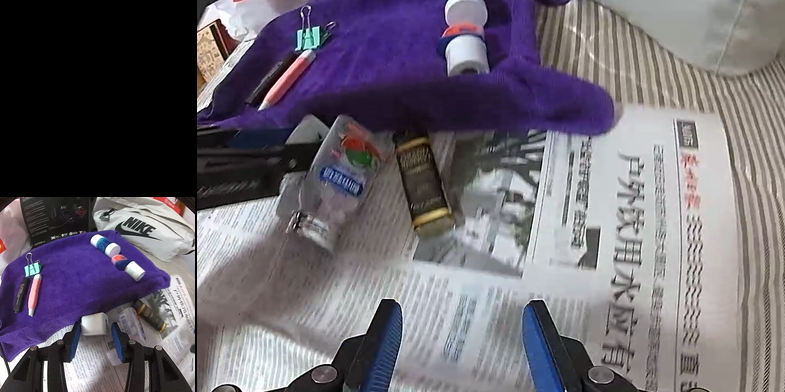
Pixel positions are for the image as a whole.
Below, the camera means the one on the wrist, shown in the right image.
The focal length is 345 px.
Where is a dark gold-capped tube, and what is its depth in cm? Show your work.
Pixel: (424, 182)
Edge pixels: (403, 187), (440, 177)
Size in pixels = √((440 − 403)² + (187 − 177)²) = 38 px
Real size ≈ 2.3 cm
Distance = focal length × real size / size in pixels = 345 × 2.3 / 38 = 20.9 cm
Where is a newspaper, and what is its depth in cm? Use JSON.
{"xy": [624, 233], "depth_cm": 16.2}
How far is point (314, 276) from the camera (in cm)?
19.5
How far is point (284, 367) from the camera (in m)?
0.160
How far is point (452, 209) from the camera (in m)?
0.195
